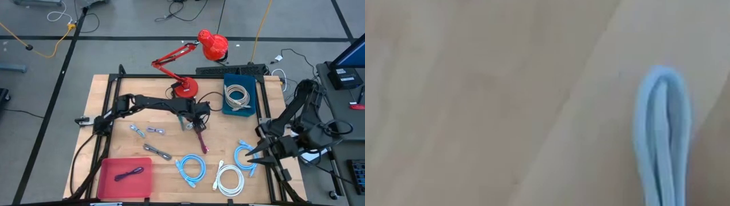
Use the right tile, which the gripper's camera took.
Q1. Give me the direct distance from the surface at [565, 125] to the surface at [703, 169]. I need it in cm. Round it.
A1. Close to 5 cm.

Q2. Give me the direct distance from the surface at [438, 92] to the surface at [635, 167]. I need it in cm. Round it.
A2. Close to 7 cm.

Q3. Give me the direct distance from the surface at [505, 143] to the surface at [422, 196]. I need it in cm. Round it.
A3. Close to 3 cm.

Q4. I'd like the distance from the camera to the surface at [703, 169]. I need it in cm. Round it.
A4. About 14 cm from the camera.

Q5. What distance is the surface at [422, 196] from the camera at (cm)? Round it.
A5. I'd say 16 cm.

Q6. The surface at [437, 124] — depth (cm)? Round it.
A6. Estimated at 16 cm.

